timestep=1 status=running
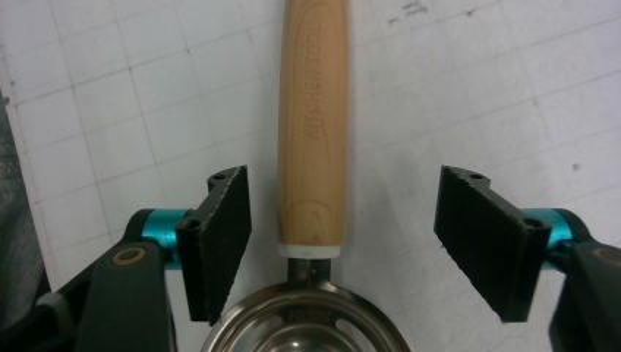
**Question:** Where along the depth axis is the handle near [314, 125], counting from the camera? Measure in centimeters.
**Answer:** 9.8

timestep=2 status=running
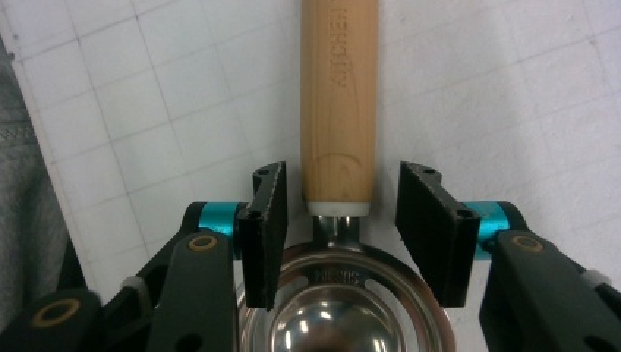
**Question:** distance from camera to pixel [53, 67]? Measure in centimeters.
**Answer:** 11.5

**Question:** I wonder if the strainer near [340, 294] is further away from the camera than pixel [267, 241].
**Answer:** yep

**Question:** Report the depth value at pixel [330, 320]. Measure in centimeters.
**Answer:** 8.8

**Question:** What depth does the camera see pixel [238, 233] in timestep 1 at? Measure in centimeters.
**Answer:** 8.4

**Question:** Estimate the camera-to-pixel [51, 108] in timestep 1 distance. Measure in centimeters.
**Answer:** 12.2

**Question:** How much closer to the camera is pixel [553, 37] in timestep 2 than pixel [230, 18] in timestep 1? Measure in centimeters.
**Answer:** 2.0

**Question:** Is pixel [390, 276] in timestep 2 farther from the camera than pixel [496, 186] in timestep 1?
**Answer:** nope

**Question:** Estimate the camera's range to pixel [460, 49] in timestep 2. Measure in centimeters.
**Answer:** 10.4

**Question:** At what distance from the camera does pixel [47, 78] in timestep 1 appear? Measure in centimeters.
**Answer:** 12.3

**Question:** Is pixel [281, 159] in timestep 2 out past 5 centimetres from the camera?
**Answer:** yep

